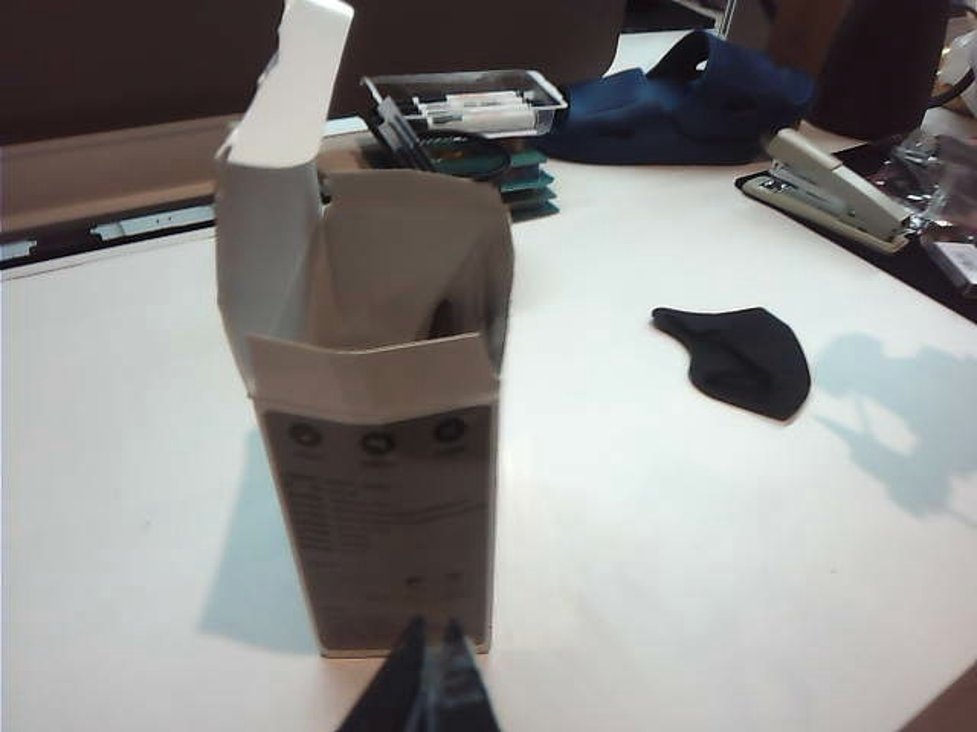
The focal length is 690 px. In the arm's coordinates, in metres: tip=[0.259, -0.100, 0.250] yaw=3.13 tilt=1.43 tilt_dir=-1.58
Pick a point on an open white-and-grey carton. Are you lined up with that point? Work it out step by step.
Open white-and-grey carton: at (373, 443)
Where the gripper would land if lowered straight down: below the picture
Error right in the picture ≈ -0.032 m
Error up in the picture ≈ 0.108 m
Picture right, in the arm's axes = (cos(yaw), sin(yaw)) = (cos(3.13), sin(3.13)) = (-1.000, 0.012)
Picture up, in the arm's axes = (-sin(yaw), cos(yaw)) = (-0.012, -1.000)
Move = error right · picture right + error up · picture up = -0.032 · (-1.000, 0.012) + 0.108 · (-0.012, -1.000) = (0.031, -0.108) m
Target = tip + move = (0.259, -0.100) + (0.031, -0.108) = (0.290, -0.208) m
Length of the move = √(0.031² + (-0.108)²) = 0.112 m
Lined up (within 0.02 m)? 0.112 ≥ 0.02, so no
